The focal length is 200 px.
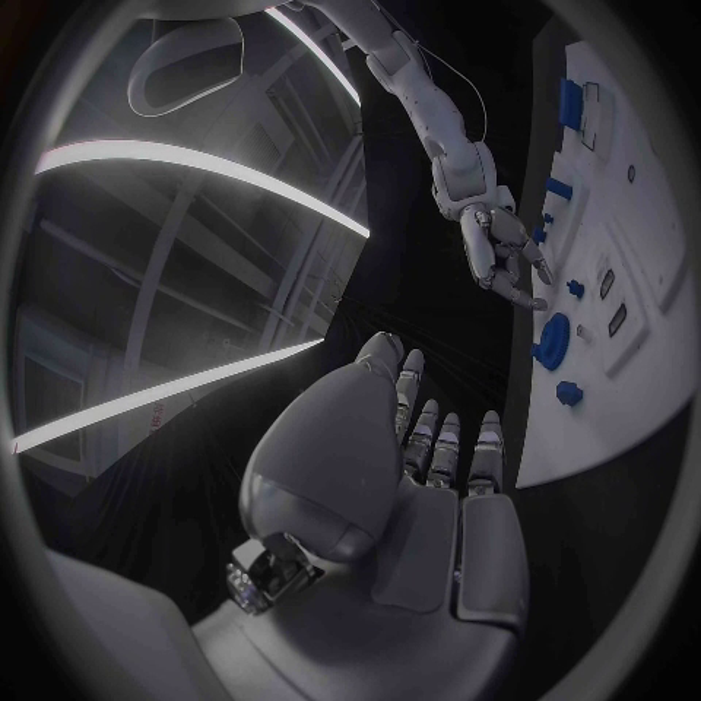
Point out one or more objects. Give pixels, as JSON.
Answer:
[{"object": "gear", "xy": [554, 339]}]

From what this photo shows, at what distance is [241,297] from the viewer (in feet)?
6.899

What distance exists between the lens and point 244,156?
5.351 ft

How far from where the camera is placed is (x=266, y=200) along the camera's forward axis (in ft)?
6.836

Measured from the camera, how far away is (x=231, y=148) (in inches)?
57.69

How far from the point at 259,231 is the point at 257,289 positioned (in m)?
0.585

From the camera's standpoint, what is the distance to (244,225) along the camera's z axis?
195.8 cm

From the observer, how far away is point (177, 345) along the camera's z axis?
169.7 cm

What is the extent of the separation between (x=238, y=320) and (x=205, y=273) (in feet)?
2.028

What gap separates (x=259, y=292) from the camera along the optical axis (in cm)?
227.5

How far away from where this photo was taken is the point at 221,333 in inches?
80.73

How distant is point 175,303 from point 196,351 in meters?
0.520

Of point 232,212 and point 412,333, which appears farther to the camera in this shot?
point 232,212

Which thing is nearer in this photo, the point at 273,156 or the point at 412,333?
the point at 412,333

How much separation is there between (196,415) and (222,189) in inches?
78.07

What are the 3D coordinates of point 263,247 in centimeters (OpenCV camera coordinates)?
(-112.9, -104.5, 224.2)

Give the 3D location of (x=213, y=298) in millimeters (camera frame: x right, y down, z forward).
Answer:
(-1520, -462, 1846)
